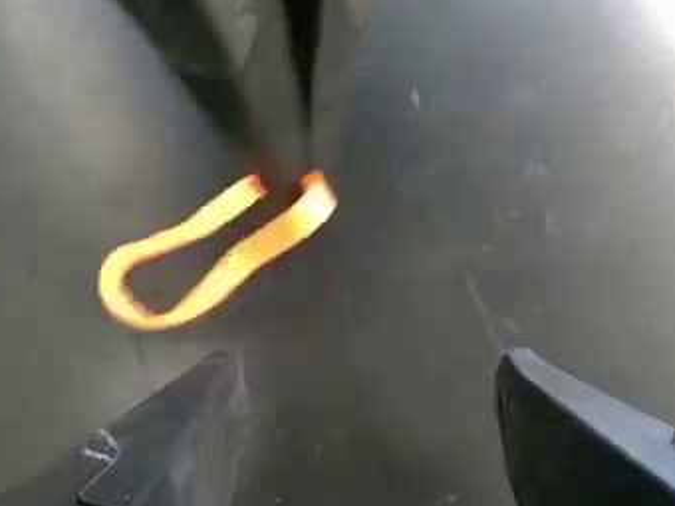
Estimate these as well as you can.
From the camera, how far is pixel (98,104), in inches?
The depth is 8.2in.

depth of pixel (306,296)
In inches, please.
It's about 7.6in away.

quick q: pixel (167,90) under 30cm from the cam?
yes

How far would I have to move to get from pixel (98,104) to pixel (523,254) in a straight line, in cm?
It comes to 14.4cm.

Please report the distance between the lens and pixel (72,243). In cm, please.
Approximately 19.3cm.

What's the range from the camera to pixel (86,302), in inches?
Estimated at 7.4in.

